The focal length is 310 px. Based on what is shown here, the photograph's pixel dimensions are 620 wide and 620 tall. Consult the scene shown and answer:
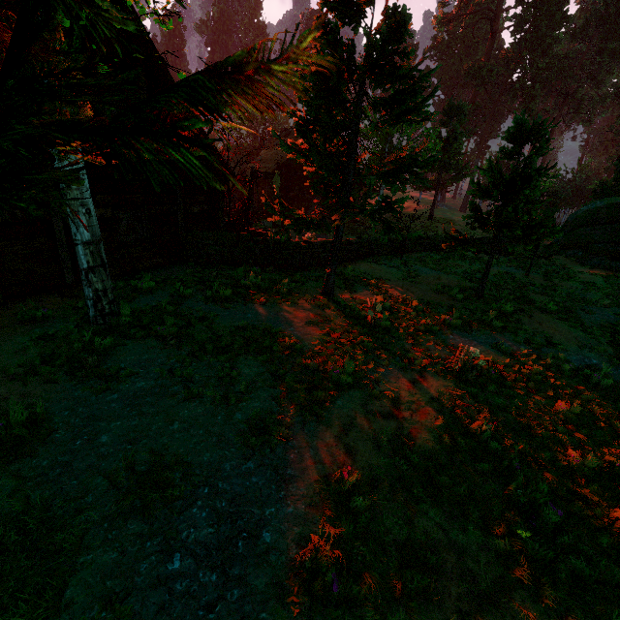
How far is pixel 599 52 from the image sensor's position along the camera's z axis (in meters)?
37.7

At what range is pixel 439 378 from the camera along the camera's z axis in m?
6.98

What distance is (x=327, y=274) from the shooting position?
1015 centimetres

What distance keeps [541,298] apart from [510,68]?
4640cm

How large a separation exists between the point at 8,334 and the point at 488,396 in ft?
33.0

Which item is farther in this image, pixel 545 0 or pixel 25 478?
pixel 545 0

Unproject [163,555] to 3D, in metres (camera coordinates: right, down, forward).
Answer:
(-1.46, 2.45, 3.09)

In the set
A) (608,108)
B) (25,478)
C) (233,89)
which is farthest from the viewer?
(608,108)

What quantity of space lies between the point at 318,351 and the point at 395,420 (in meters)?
2.31

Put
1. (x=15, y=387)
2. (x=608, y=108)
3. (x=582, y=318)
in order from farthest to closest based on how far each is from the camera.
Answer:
(x=608, y=108) > (x=582, y=318) > (x=15, y=387)

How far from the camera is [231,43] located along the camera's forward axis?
226 ft

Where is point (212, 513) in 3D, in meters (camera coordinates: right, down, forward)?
(-1.11, 2.33, 3.55)

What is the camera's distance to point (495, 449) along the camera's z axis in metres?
5.23

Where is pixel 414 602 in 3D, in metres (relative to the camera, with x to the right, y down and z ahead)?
(1.07, 2.99, 3.18)

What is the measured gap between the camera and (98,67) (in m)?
5.39

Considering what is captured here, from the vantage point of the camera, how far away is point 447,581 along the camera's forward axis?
354 cm

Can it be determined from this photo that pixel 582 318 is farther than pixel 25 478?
Yes

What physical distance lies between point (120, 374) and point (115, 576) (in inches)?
132

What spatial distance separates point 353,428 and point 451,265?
1512 cm

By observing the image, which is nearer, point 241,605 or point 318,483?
point 241,605

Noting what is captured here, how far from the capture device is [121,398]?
16.3 feet

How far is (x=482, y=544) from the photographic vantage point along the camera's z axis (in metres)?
4.00

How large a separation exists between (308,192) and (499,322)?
829 inches
